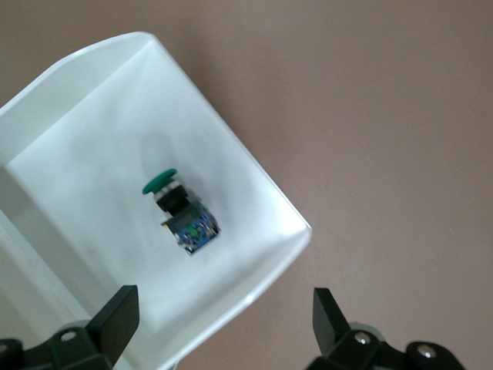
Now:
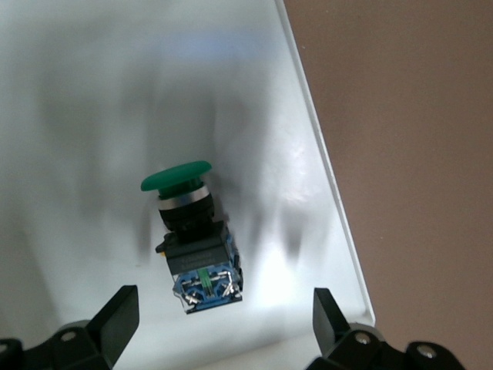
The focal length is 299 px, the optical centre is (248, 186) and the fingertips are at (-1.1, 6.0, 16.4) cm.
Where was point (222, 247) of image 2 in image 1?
[195, 209]
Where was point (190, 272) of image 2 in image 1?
[183, 229]
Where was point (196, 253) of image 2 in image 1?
[182, 217]
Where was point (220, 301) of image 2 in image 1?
[206, 241]
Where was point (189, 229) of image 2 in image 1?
[174, 205]
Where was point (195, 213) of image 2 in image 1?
[174, 195]
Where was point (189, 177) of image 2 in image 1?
[166, 179]
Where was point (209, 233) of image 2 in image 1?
[185, 204]
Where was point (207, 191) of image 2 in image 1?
[179, 183]
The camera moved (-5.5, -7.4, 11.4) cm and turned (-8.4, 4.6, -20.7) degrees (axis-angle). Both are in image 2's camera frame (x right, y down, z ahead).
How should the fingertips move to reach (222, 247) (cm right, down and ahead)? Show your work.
Same point in image 1: (195, 209)
Lens distortion: small
Without the rotation = (195, 209) rotated by (8.4, -4.6, 20.7) degrees = (173, 141)
Shift in y = 141 - 247 = -106 px
Pixels from centre = 141 - 186 = -45 px
Depth = (focal length * move down - pixels from centre * move ahead) / shift = (299 * (-7.4) - (-45) * 11.4) / (-106) = (-2212.6 - (-513)) / (-106) = -1699.6 / (-106) = 16.0 cm
Right of the camera = (x - centre x) * depth / focal length = (222 - 248) * 16.0 / 299 = -1.4 cm
Down from the camera = (y - centre y) * depth / focal length = (247 - 186) * 16.0 / 299 = 3.3 cm
From the fingertips = (right, down, depth) - fingertips = (-1.4, 3.3, 16.0) - (-1.1, 6.0, 16.4) = (-0.3, -2.7, -0.4) cm
Between the fingers? no
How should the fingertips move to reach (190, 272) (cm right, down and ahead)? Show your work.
Same point in image 1: (183, 229)
Lens distortion: small
Without the rotation = (183, 229) rotated by (8.4, -4.6, 20.7) degrees = (155, 156)
Shift in y = 156 - 272 = -116 px
Pixels from centre = 156 - 186 = -30 px
Depth = (focal length * move down - pixels from centre * move ahead) / shift = (299 * (-7.4) - (-30) * 11.4) / (-116) = (-2212.6 - (-342)) / (-116) = -1870.6 / (-116) = 16.1 cm
Right of the camera = (x - centre x) * depth / focal length = (190 - 248) * 16.1 / 299 = -3.1 cm
Down from the camera = (y - centre y) * depth / focal length = (272 - 186) * 16.1 / 299 = 4.6 cm
From the fingertips = (right, down, depth) - fingertips = (-3.1, 4.6, 16.1) - (-1.1, 6.0, 16.4) = (-2.0, -1.4, -0.3) cm
Between the fingers? maybe
